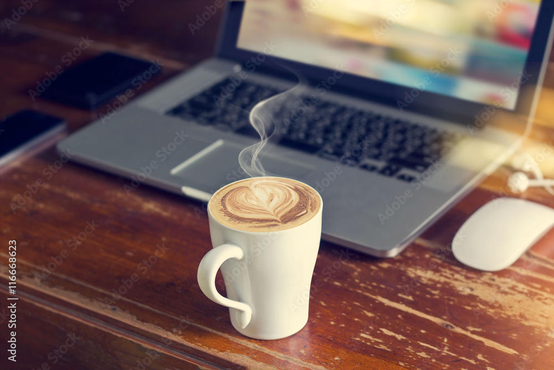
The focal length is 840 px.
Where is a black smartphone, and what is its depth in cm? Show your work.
Position in the image: (99, 80)
Opposite edges: (41, 95), (160, 64)
Apparent span = √((160 − 41)² + (95 − 64)²) = 123 px
Real span ≈ 13.1 cm
Distance from the camera = focal length × real span ÷ apparent span = 840 × 13.1 ÷ 123 = 89.5 cm
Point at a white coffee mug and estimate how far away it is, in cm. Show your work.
Position in the image: (263, 275)
Opposite edges: (233, 325), (315, 191)
Apparent span = √((315 − 233)² + (325 − 191)²) = 157 px
Real span ≈ 10.3 cm
Distance from the camera = focal length × real span ÷ apparent span = 840 × 10.3 ÷ 157 = 55.1 cm
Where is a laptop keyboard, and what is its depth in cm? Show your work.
Position in the image: (323, 130)
Opposite edges: (173, 107), (443, 154)
Apparent span = √((443 − 173)² + (154 − 107)²) = 274 px
Real span ≈ 24.8 cm
Distance from the camera = focal length × real span ÷ apparent span = 840 × 24.8 ÷ 274 = 76.0 cm
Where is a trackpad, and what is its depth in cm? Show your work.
Position in the image: (229, 166)
Opposite edges: (171, 170), (313, 167)
Apparent span = √((313 − 171)² + (170 − 167)²) = 142 px
Real span ≈ 12.2 cm
Distance from the camera = focal length × real span ÷ apparent span = 840 × 12.2 ÷ 142 = 72.2 cm
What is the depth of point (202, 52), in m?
0.998
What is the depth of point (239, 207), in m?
0.555
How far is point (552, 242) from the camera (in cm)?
66.2
